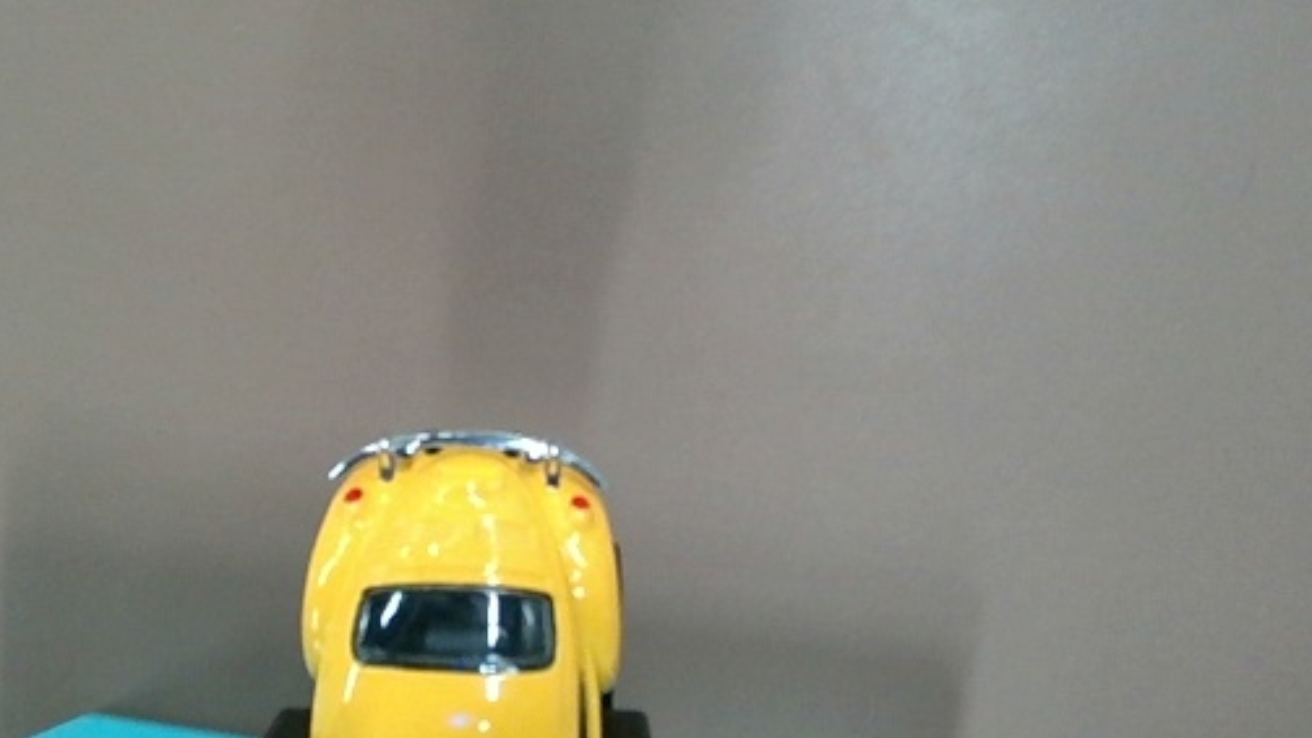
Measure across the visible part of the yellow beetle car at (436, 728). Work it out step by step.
True size ≈ 3.9 cm
Edge pixels: (310, 728), (597, 730)
Size in the image = √((597 - 310)² + (730 - 728)²) = 287 px
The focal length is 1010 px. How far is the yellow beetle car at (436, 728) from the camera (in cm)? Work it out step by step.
Distance from the camera = focal length × true size / size in the image = 1010 × 3.9 / 287 = 13.7 cm
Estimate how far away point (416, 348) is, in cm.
33.2
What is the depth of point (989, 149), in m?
0.304
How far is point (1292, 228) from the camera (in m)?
0.294
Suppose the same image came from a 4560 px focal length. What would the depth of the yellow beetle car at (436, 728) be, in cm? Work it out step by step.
Distance from the camera = focal length × true size / size in the image = 4560 × 3.9 / 287 = 62.0 cm
